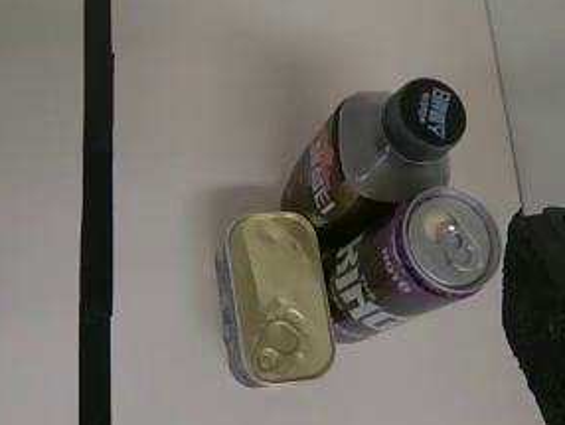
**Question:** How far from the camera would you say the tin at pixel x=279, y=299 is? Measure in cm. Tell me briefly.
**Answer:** Estimated at 45.4 centimetres.

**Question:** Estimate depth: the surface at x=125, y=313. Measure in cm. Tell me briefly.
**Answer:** 47.3 centimetres.

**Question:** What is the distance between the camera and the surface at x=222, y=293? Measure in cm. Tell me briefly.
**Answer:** I'd estimate 48.1 centimetres.

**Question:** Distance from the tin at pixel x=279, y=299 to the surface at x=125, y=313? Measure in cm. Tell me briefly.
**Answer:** Around 9.6 centimetres.

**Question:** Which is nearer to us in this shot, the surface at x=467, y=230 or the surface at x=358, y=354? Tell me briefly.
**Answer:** The surface at x=467, y=230 is nearer.

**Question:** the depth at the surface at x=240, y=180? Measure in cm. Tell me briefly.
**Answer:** It's roughly 52.2 centimetres from the lens.

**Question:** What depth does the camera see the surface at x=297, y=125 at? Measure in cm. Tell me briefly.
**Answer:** Roughly 54.7 centimetres from the viewpoint.

